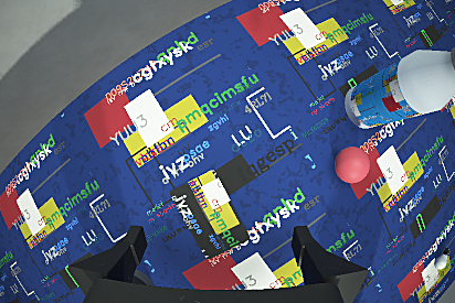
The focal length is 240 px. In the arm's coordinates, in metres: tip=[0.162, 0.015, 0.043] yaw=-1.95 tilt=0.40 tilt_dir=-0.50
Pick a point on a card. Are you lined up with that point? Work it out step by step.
Card: pixel (210, 215)
Spot straight below the gripper: (218, 212)
Error right in the picture ≈ -0.008 m
Error up in the picture ≈ -0.003 m
Picture right, in the arm's axes = (cos(yaw), sin(yaw)) = (cos(-1.95), sin(-1.95)) = (-0.370, -0.929)
Picture up, in the arm's axes = (-sin(yaw), cos(yaw)) = (0.929, -0.370)
Move = error right × picture right + error up × picture up = -0.008 × (-0.370, -0.929) + (-0.003) × (0.929, -0.370) = (0.000, 0.009) m
Goal = tip + move = (0.162, 0.015) + (0.000, 0.009) = (0.162, 0.024) m
Length of the move = √(0.000² + 0.009²) = 0.009 m
Lined up (within 0.02 m)? 0.009 < 0.02, so yes
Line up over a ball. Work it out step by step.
Ball: pixel (351, 164)
Spot straight below the gripper: (218, 212)
Error right in the picture ≈ 0.133 m
Error up in the picture ≈ 0.048 m
Picture right, in the arm's axes = (cos(yaw), sin(yaw)) = (cos(-1.95), sin(-1.95)) = (-0.370, -0.929)
Picture up, in the arm's axes = (-sin(yaw), cos(yaw)) = (0.929, -0.370)
Move = error right × picture right + error up × picture up = 0.133 × (-0.370, -0.929) + 0.048 × (0.929, -0.370) = (-0.005, -0.141) m
Goal = tip + move = (0.162, 0.015) + (-0.005, -0.141) = (0.157, -0.126) m
Length of the move = √((-0.005)² + (-0.141)²) = 0.141 m
Lined up already (within 0.02 m)? 0.141 ≥ 0.02, so no
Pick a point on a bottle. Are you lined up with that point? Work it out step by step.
Bottle: pixel (413, 86)
Spot straight below the gripper: (218, 212)
Error right in the picture ≈ 0.153 m
Error up in the picture ≈ 0.108 m
Picture right, in the arm's axes = (cos(yaw), sin(yaw)) = (cos(-1.95), sin(-1.95)) = (-0.370, -0.929)
Picture up, in the arm's axes = (-sin(yaw), cos(yaw)) = (0.929, -0.370)
Move = error right × picture right + error up × picture up = 0.153 × (-0.370, -0.929) + 0.108 × (0.929, -0.370) = (0.044, -0.182) m
Goal = tip + move = (0.162, 0.015) + (0.044, -0.182) = (0.206, -0.167) m
Length of the move = √(0.044² + (-0.182)²) = 0.187 m
Lined up (within 0.02 m)? 0.187 ≥ 0.02, so no
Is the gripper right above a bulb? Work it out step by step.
Bulb: pixel (442, 259)
Spot straight below the gripper: (218, 212)
Error right in the picture ≈ 0.344 m
Error up in the picture ≈ -0.109 m
Picture right, in the arm's axes = (cos(yaw), sin(yaw)) = (cos(-1.95), sin(-1.95)) = (-0.370, -0.929)
Picture up, in the arm's axes = (-sin(yaw), cos(yaw)) = (0.929, -0.370)
Move = error right × picture right + error up × picture up = 0.344 × (-0.370, -0.929) + (-0.109) × (0.929, -0.370) = (-0.229, -0.279) m
Goal = tip + move = (0.162, 0.015) + (-0.229, -0.279) = (-0.067, -0.264) m
Length of the move = √((-0.229)² + (-0.279)²) = 0.361 m
Lined up (within 0.02 m)? 0.361 ≥ 0.02, so no
